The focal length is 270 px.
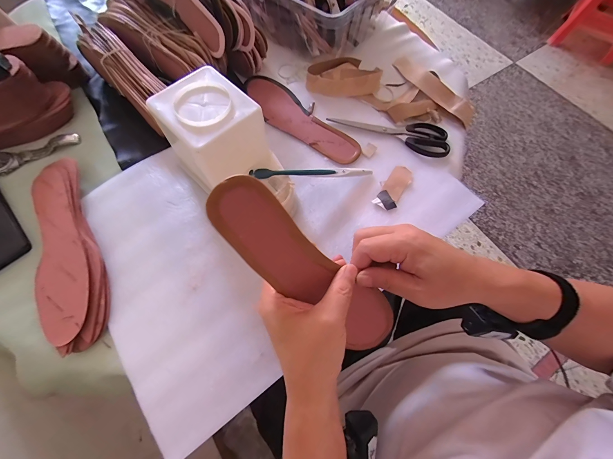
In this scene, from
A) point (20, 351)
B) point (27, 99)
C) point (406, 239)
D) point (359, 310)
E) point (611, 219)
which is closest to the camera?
point (406, 239)

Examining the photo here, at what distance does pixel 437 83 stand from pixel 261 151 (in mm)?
339

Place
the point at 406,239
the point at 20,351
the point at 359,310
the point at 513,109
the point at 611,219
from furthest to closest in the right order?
the point at 513,109 > the point at 611,219 > the point at 20,351 > the point at 359,310 > the point at 406,239

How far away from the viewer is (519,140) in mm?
1320

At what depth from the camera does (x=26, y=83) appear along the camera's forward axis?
0.409m

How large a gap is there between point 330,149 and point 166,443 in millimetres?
426

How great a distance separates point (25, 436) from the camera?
37.1cm

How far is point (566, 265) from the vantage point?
109.3cm

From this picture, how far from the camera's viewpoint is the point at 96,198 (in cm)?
40.1

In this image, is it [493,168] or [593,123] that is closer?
[493,168]

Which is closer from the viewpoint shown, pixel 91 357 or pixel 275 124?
pixel 91 357

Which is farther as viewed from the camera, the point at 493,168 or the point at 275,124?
the point at 493,168

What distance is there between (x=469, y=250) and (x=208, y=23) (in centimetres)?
116.2

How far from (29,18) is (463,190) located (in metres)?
0.900

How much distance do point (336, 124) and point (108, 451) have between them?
691 mm

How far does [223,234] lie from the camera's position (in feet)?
0.725

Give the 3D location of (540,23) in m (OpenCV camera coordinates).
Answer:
(1.403, -1.236, 1.621)

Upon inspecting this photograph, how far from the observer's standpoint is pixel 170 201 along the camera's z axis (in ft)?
1.295

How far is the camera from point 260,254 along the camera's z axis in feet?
0.766

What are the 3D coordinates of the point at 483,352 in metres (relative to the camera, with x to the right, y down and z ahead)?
(0.279, 0.193, 0.425)

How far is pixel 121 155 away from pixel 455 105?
0.562 metres

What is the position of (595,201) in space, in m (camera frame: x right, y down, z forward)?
(1.301, -0.128, 1.215)

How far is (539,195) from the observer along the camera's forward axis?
1.207 metres
